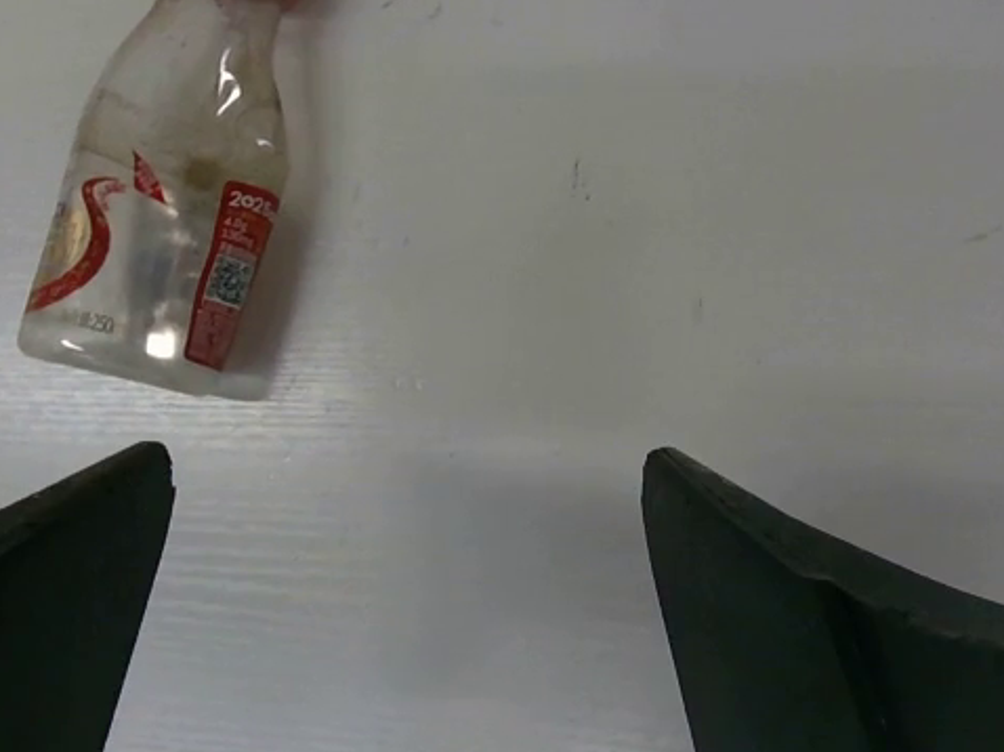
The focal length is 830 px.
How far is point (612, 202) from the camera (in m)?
0.26
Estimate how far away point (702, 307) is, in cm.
25.5
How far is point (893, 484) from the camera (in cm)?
24.6
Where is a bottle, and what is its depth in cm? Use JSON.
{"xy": [179, 164], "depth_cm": 23.7}
